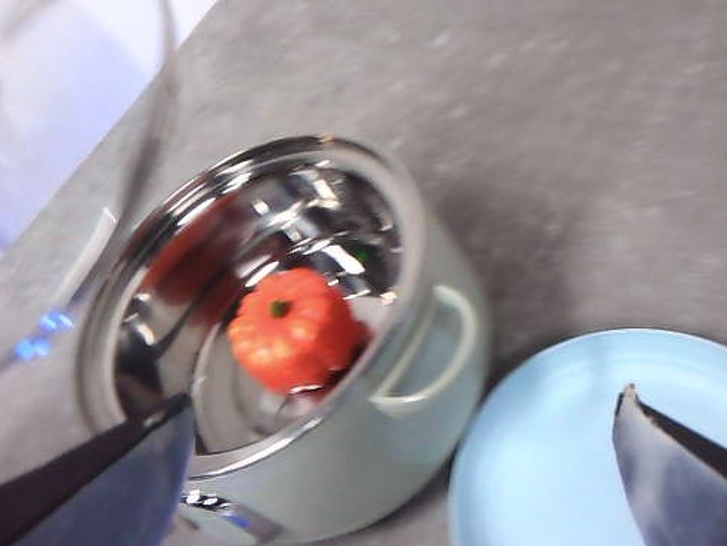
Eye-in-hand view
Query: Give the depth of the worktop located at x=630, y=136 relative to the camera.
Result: 495 millimetres
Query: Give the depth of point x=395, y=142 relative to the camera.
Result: 614 millimetres
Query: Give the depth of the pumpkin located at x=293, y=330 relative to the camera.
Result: 395 millimetres
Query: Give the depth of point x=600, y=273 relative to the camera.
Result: 443 millimetres
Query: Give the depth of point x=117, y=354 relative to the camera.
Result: 417 millimetres
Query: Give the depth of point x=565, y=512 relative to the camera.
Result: 369 millimetres
